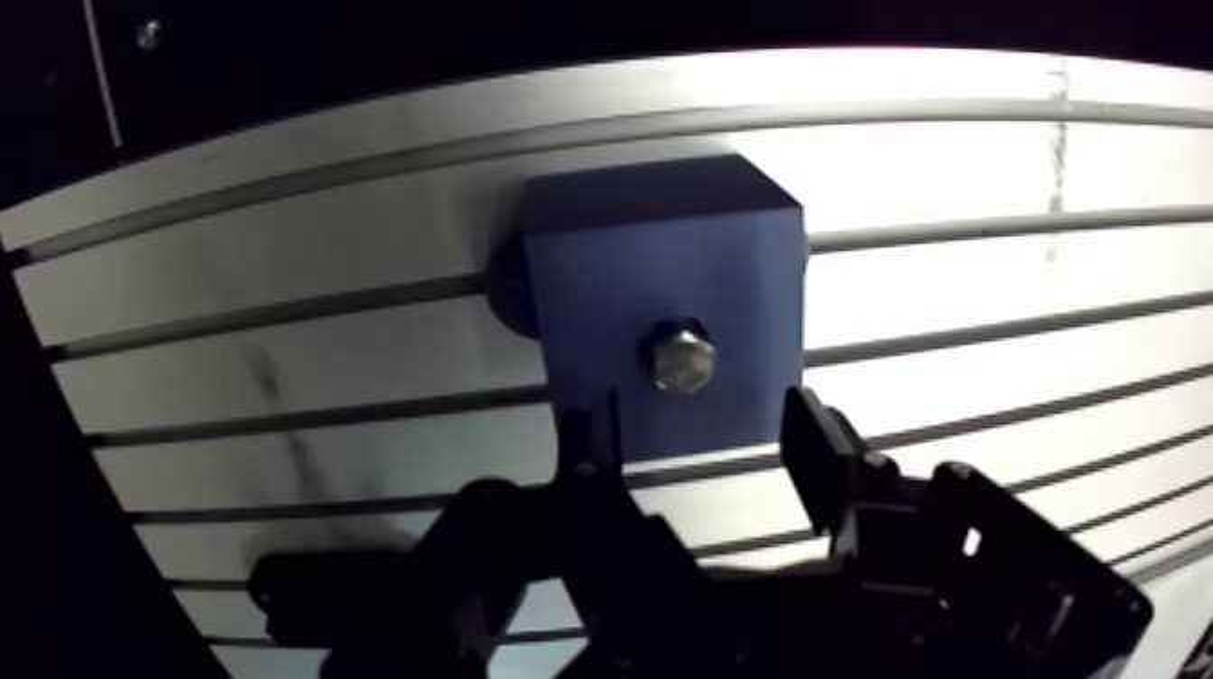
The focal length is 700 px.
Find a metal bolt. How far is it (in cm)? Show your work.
Location: (679, 347)
Endpoints: (681, 322), (681, 394)
Span in pixels = 394 - 322 = 72 px
True span ≈ 2.0 cm
Distance from the camera = focal length * true span / span in pixels = 700 * 2.0 / 72 = 19.4 cm
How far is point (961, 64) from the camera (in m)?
0.218
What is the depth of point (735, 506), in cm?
30.9
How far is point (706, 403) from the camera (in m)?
0.199
